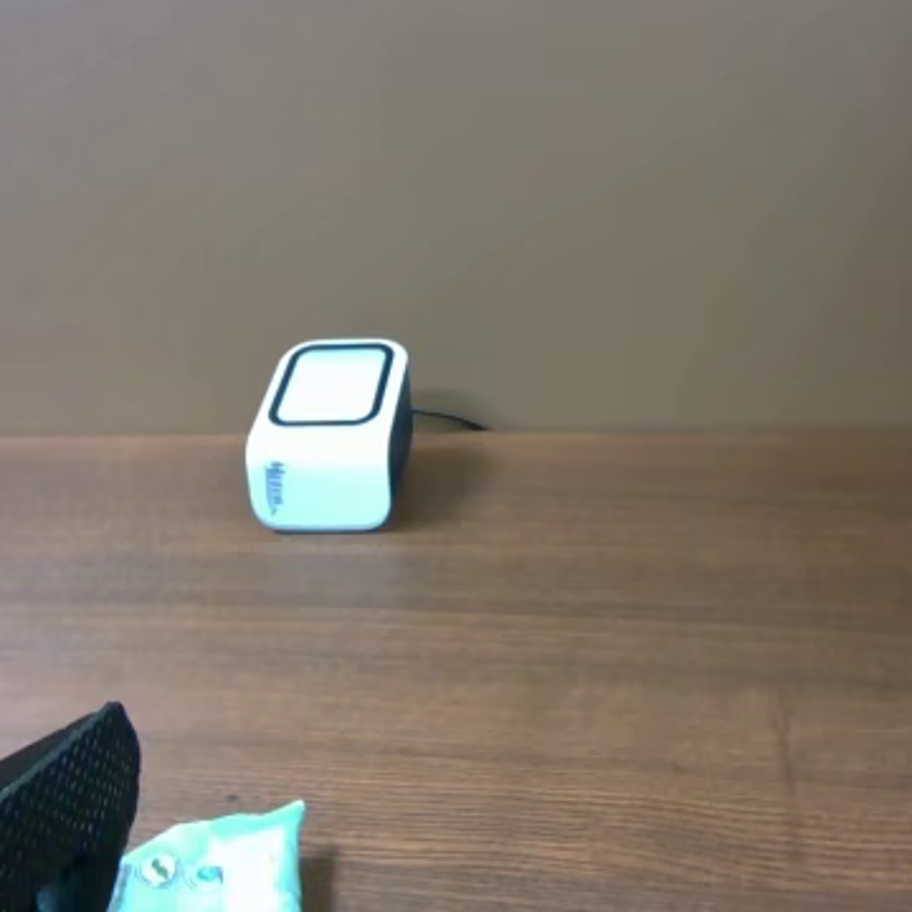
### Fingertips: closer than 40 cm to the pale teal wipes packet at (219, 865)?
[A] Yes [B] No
[A]

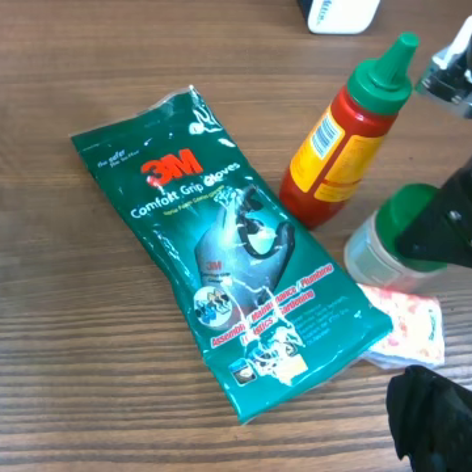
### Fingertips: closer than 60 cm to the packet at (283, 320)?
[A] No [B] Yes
[B]

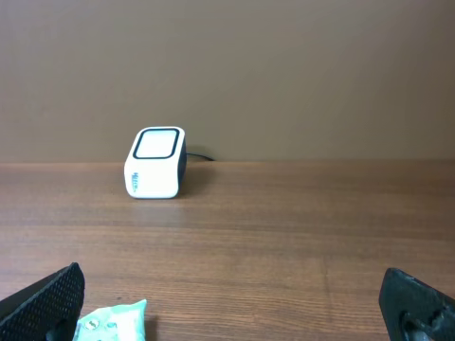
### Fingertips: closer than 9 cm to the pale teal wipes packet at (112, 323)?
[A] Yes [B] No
[B]

